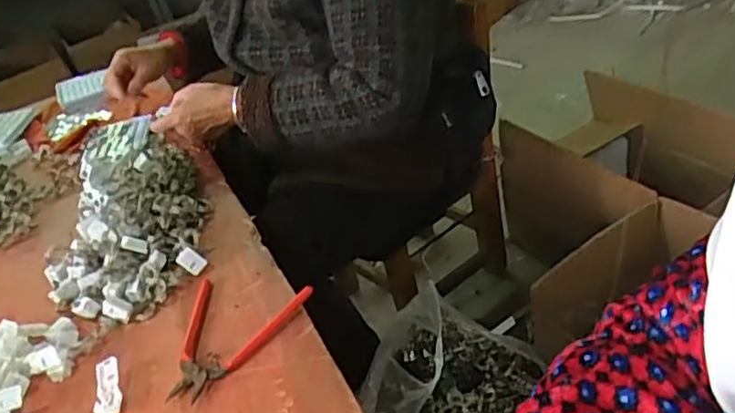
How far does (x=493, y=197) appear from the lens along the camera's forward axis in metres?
1.259

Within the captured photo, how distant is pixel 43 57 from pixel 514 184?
5.985ft

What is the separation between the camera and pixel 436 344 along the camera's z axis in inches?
35.58

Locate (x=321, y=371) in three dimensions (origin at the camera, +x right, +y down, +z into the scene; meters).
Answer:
(-0.038, 0.137, 0.531)

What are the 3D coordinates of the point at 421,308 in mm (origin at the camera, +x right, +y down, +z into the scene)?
(76, 143, 889)

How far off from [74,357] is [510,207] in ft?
2.965

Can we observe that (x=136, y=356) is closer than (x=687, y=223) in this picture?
Yes

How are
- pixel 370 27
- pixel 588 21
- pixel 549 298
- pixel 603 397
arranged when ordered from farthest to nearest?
pixel 588 21 > pixel 549 298 > pixel 370 27 > pixel 603 397

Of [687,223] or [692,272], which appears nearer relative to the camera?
[692,272]

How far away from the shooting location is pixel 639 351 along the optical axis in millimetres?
346

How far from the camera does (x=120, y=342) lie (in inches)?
24.43

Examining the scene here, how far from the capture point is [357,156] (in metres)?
0.961

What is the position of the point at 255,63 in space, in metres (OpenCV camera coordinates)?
(-0.155, -0.198, 0.897)

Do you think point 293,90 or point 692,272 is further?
point 293,90

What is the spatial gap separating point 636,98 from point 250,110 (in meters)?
0.897

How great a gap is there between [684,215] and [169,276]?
0.708 metres

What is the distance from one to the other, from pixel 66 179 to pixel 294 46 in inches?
14.76

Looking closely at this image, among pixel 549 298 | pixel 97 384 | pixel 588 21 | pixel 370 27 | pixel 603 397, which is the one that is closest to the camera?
pixel 603 397

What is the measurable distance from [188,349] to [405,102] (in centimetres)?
45.5

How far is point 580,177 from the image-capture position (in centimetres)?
127.6

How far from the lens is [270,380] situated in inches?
21.08

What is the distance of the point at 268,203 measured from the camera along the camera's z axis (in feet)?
2.953

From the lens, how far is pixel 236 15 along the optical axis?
86.7 centimetres
